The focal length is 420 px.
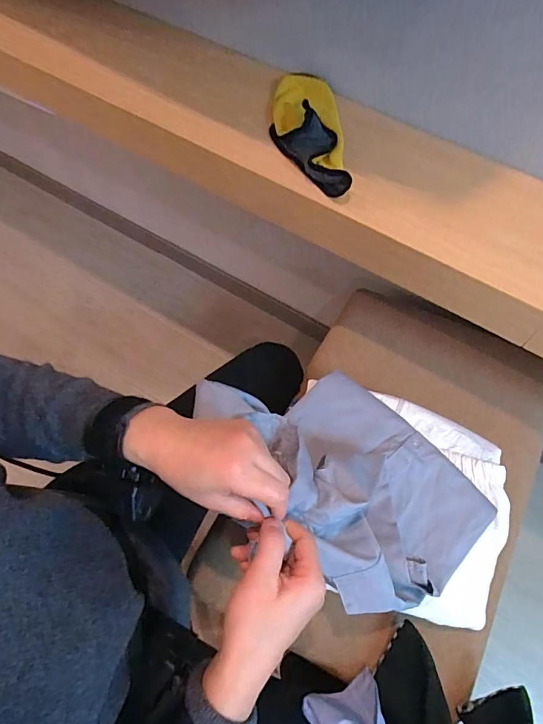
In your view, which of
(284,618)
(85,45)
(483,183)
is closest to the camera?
(284,618)

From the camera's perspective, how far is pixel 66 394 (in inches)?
14.88

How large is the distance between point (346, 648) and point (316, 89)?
2.449 feet

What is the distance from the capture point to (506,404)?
0.65 meters

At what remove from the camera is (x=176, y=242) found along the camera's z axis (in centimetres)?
124.4

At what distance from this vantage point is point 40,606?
0.25 m

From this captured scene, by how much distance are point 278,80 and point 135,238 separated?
0.77m

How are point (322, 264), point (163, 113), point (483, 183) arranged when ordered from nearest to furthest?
point (483, 183)
point (163, 113)
point (322, 264)

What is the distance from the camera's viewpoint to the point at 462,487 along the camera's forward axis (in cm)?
49.8

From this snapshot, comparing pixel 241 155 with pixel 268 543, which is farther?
pixel 241 155

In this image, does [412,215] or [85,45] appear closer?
[412,215]

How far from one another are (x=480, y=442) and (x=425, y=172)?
38.0 cm

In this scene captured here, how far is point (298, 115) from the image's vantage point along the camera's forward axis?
1.902ft

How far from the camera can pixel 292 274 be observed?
1.04 m

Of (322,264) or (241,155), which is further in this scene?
(322,264)

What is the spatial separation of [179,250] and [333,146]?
767mm

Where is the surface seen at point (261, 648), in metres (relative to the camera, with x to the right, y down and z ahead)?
(-0.004, 0.201, 0.286)

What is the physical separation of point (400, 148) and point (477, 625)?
2.134 ft

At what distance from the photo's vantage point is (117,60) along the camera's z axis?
2.205 ft

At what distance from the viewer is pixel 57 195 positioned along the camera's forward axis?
1360 millimetres

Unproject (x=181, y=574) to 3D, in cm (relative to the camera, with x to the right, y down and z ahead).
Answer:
(-9.3, 23.8, 47.0)

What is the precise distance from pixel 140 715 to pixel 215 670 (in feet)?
0.24

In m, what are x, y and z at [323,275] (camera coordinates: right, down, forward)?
(0.134, -0.194, 0.976)
